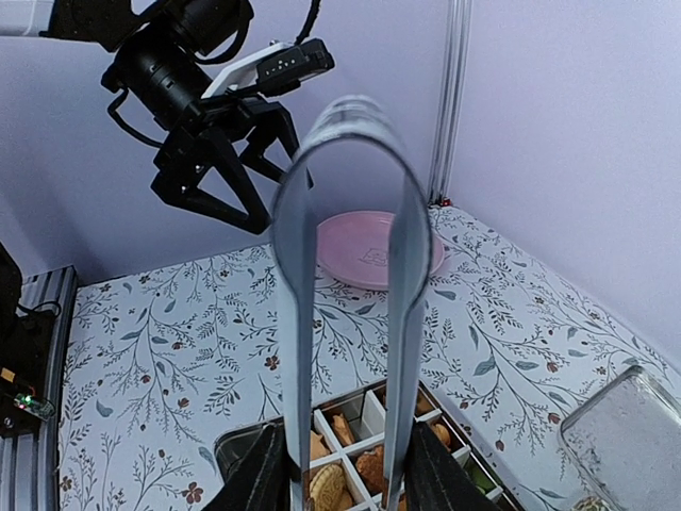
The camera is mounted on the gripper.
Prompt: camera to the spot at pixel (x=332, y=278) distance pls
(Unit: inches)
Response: Approx. 19.7 inches

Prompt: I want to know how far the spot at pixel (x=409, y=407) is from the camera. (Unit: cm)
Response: Approx. 7.4 centimetres

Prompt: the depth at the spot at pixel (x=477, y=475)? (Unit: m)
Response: Approx. 0.234 metres

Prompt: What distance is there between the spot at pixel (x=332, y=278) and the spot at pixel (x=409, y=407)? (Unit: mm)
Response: Approx. 427 millimetres

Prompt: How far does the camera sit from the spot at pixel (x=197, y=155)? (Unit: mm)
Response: Approx. 218 millimetres

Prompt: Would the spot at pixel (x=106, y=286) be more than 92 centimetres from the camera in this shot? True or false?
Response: False

